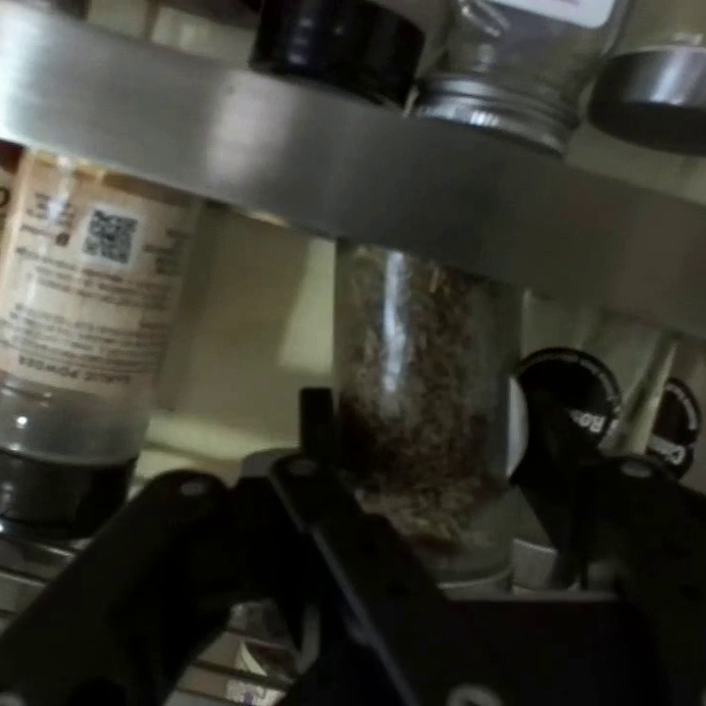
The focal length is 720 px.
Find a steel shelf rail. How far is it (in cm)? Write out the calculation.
Pixel: (245, 131)
Edges: (319, 232), (356, 101)
Size in pixels = √((356 - 319)² + (232 - 101)²) = 136 px
Actual size ≈ 2.5 cm
Depth = focal length × actual size / size in pixels = 720 × 2.5 / 136 = 13.2 cm
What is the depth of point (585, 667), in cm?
8.4
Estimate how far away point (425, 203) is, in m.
0.140
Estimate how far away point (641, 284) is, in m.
0.142
